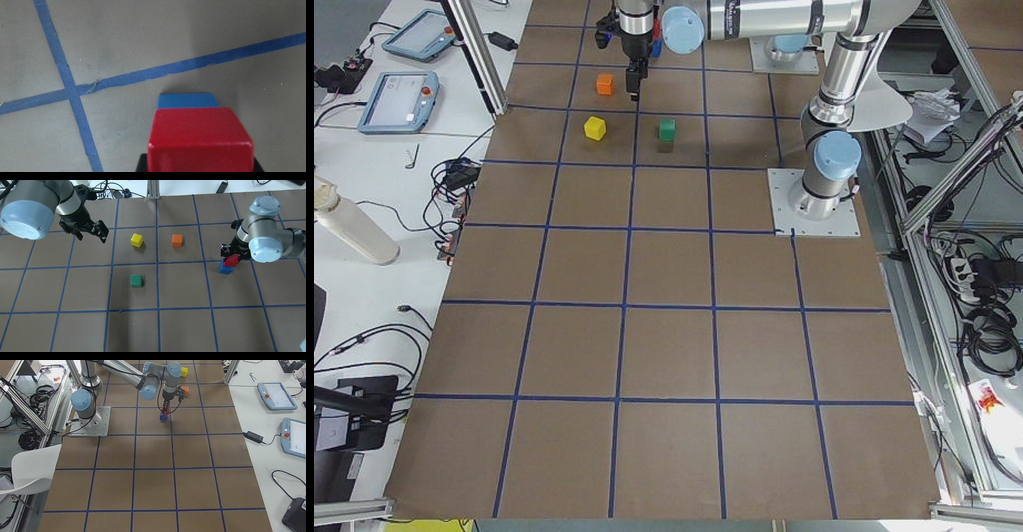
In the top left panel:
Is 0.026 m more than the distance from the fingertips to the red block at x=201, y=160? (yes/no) no
